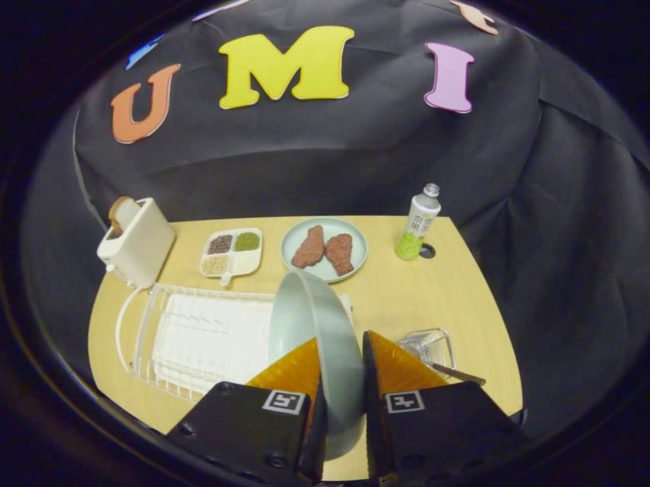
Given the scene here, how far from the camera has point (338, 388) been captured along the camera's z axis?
80mm

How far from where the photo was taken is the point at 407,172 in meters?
0.63

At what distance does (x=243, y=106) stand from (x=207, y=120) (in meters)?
0.12

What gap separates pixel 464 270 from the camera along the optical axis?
46.7cm

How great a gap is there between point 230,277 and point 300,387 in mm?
436

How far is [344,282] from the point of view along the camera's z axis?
18.15 inches

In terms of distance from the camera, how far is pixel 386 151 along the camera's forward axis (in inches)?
22.53

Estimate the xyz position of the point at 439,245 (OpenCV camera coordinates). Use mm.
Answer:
(305, 6, 531)

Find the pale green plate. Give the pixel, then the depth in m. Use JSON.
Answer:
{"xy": [334, 327], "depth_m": 0.113}

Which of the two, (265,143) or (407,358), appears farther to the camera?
(265,143)

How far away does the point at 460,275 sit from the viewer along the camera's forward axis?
45.8 cm

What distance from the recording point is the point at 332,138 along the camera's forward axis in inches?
21.48

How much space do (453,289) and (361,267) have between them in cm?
22.8

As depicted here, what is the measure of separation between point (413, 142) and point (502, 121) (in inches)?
14.39

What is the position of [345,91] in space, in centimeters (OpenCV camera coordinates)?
(3.7, -45.7, 43.1)

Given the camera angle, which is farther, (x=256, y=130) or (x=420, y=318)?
(x=256, y=130)

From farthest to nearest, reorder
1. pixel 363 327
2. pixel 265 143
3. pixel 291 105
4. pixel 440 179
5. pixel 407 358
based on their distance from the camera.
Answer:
1. pixel 440 179
2. pixel 265 143
3. pixel 291 105
4. pixel 363 327
5. pixel 407 358

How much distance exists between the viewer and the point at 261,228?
0.60m
